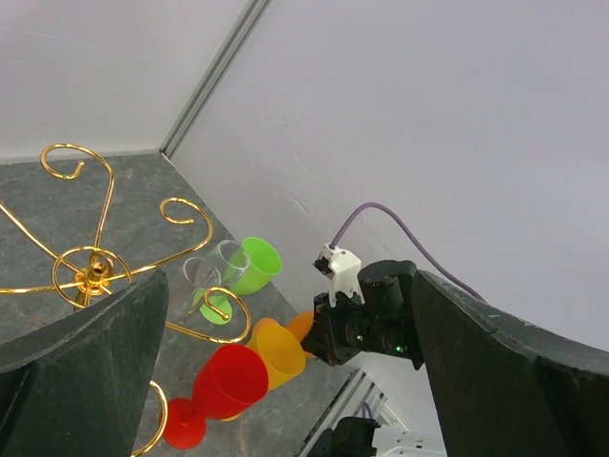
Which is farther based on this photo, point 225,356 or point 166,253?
point 166,253

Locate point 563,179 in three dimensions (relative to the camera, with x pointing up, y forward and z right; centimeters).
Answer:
(8.3, 69.8, 43.8)

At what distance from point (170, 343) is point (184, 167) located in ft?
1.68

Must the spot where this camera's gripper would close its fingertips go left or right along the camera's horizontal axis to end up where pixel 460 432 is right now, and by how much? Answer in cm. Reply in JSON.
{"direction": "right", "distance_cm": 4.5}

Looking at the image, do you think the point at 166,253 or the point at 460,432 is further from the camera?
the point at 166,253

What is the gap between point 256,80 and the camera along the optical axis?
0.92m

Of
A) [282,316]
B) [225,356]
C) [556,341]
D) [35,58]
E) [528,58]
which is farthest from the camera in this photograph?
[282,316]

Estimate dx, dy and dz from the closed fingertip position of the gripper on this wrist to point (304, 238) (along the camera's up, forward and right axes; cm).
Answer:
(-0.4, 80.0, 0.2)

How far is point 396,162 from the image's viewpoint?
0.82 m

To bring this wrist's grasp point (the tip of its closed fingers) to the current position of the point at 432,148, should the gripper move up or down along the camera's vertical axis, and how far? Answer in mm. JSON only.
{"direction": "up", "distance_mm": 171}

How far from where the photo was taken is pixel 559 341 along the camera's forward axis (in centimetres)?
8.6

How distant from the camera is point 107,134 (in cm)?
87.5

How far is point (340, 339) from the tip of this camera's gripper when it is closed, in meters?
0.43

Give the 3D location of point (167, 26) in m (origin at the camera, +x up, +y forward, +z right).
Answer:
(0.383, 0.771, -0.260)

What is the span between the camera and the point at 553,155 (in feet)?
2.29

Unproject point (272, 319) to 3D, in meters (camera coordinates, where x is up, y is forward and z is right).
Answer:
(-0.192, 0.865, -0.068)

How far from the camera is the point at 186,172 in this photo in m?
1.04

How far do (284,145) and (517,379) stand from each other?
2.871 feet

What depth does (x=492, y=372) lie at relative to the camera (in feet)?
0.29

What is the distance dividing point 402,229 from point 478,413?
762mm

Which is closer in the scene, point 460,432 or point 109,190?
point 460,432

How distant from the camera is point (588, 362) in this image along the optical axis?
0.234 ft

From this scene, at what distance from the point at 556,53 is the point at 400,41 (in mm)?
260

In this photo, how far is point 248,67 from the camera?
92.2 cm

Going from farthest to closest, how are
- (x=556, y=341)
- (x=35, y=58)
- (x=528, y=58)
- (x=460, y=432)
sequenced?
(x=528, y=58)
(x=35, y=58)
(x=460, y=432)
(x=556, y=341)

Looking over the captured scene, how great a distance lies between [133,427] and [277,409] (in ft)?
2.19

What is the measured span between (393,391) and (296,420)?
0.966 ft
